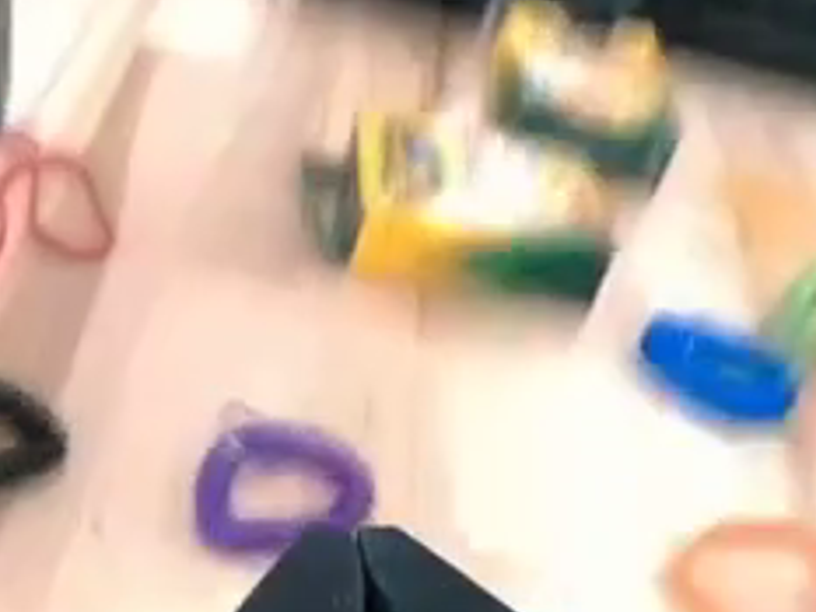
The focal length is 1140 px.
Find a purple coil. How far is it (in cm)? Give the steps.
Pixel: (264, 445)
Opposite edges: (199, 500), (367, 466)
Apparent size = √((367 − 199)² + (500 − 466)²) = 171 px
Actual size ≈ 5.4 cm
Depth = focal length × actual size ÷ apparent size = 1140 × 5.4 ÷ 171 = 36.0 cm
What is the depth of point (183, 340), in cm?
38.7
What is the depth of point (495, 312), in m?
0.428
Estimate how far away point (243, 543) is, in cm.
32.7
